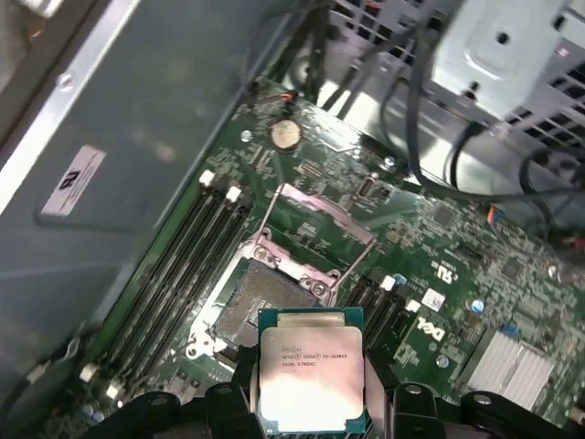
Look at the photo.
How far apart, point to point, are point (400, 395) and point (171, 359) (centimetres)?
19.1 centimetres
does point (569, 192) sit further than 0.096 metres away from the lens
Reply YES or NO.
YES
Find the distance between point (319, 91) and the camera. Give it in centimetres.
27.0 centimetres
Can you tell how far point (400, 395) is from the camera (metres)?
0.103 metres
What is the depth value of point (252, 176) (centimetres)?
25.4 centimetres
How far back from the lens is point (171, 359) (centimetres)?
24.8 centimetres
